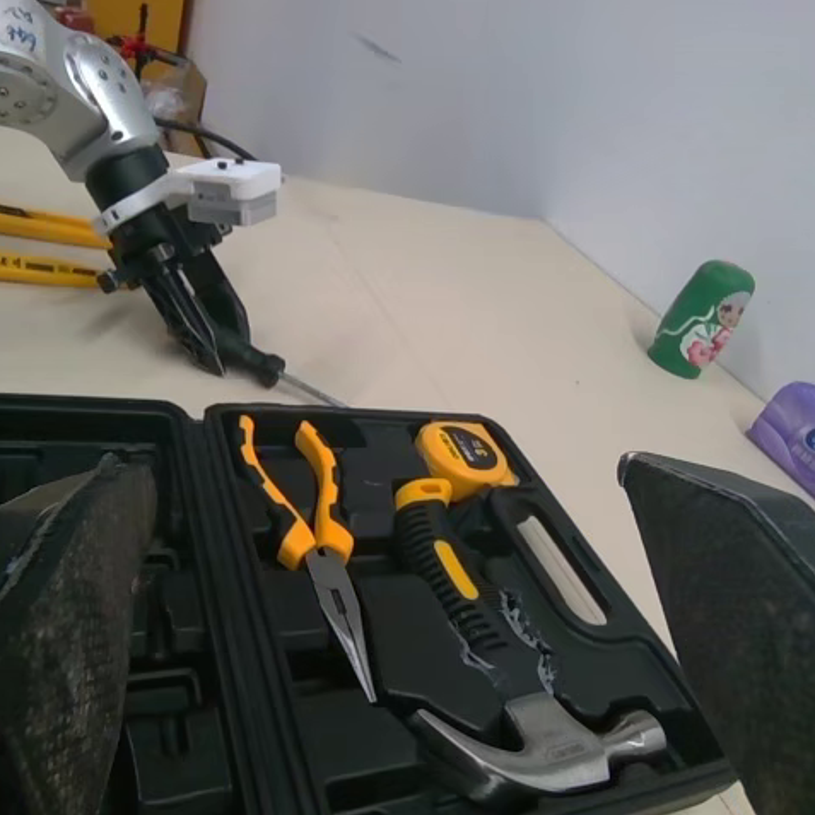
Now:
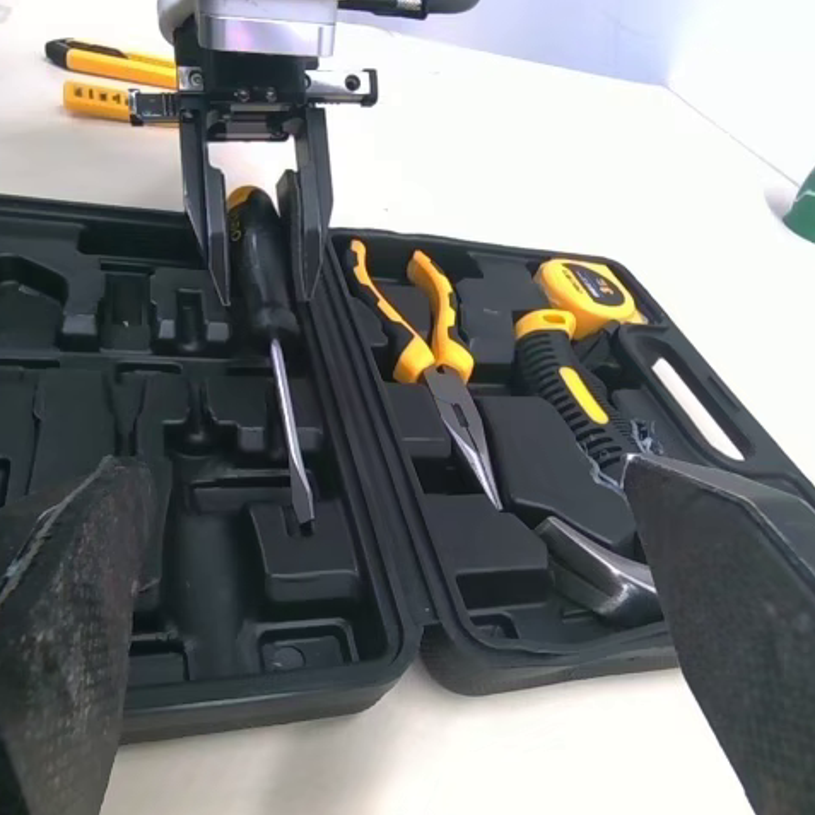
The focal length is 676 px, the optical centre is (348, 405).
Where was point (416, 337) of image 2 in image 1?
[298, 519]
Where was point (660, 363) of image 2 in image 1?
[530, 523]
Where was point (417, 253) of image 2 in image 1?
[304, 424]
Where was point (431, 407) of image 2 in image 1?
[310, 594]
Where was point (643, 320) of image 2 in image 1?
[515, 481]
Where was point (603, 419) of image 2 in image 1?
[474, 594]
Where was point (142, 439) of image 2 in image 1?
hidden
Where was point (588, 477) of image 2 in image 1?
[458, 659]
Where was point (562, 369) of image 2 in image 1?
[437, 543]
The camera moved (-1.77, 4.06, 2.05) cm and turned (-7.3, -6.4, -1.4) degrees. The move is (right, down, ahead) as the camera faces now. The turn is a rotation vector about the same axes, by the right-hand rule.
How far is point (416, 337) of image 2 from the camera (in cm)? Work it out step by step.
In image 1: (298, 519)
Lens distortion: small
Without the rotation = (298, 519) rotated by (7.3, 6.4, 1.4) degrees = (372, 431)
Shift in y = 431 - 337 = 94 px
Pixels from centre = 431 - 405 = 26 px
Depth = (focal length × move down - pixels from centre × move ahead) / shift = (676 × 4.06 - 26 × 2.05) / 94 = (2744.56 - 53.3) / 94 = 2691.26 / 94 = 28.6 cm
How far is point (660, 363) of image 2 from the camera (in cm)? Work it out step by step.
In image 1: (530, 523)
Lens distortion: small
Without the rotation = (530, 523) rotated by (7.3, 6.4, 1.4) degrees = (609, 444)
Shift in y = 444 - 363 = 81 px
Pixels from centre = 444 - 405 = 39 px
Depth = (focal length × move down - pixels from centre × move ahead) / shift = (676 × 4.06 - 39 × 2.05) / 81 = (2744.56 - 79.95) / 81 = 2664.61 / 81 = 32.9 cm
